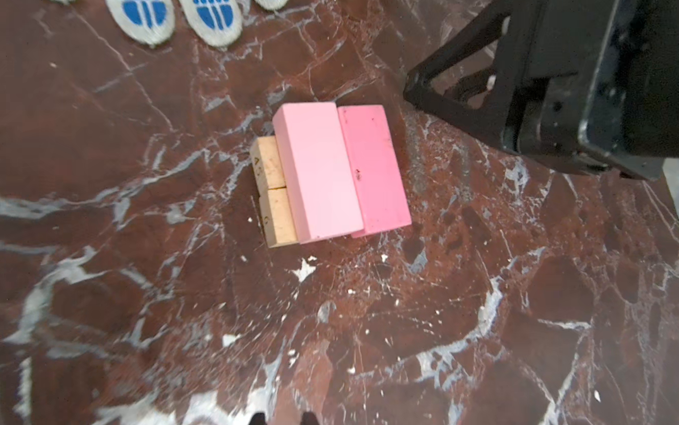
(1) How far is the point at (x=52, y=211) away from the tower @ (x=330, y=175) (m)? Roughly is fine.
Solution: They're about 0.12 meters apart.
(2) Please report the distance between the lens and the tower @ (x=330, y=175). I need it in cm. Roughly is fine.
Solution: Somewhere near 16 centimeters.
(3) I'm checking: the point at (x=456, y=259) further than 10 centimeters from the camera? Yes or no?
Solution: yes
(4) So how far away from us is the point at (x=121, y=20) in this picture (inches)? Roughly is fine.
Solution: 6 inches, roughly.
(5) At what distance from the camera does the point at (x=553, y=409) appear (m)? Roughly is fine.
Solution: Around 0.25 meters.
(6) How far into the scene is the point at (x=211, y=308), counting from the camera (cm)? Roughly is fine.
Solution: Around 15 centimeters.
